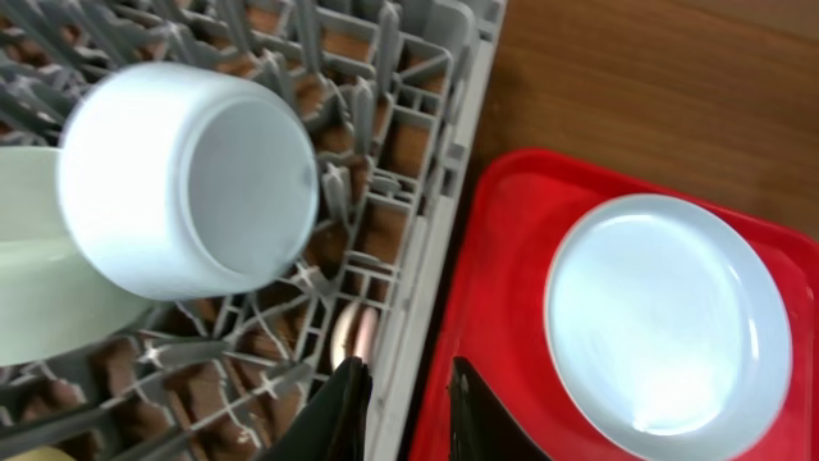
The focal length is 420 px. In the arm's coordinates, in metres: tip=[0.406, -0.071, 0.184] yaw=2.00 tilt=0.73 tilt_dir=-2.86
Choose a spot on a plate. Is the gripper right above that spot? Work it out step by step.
Plate: pixel (667, 319)
Going straight down, the gripper lands at: (376, 357)
Gap right in the picture ~ 0.218 m
Gap up in the picture ~ 0.025 m
Picture right, in the arm's axes = (cos(yaw), sin(yaw)) = (cos(2.00), sin(2.00)) = (-0.416, 0.909)
Picture up, in the arm's axes = (-sin(yaw), cos(yaw)) = (-0.909, -0.416)
Move = gap right * picture right + gap up * picture up = 0.218 * (-0.416, 0.909) + 0.025 * (-0.909, -0.416) = (-0.113, 0.188) m
New position = tip + move = (0.406, -0.071) + (-0.113, 0.188) = (0.293, 0.117) m
Distance to move = sqrt((-0.113)**2 + 0.188**2) = 0.219 m
Lined up (within 0.02 m)? 0.219 >= 0.02, so no
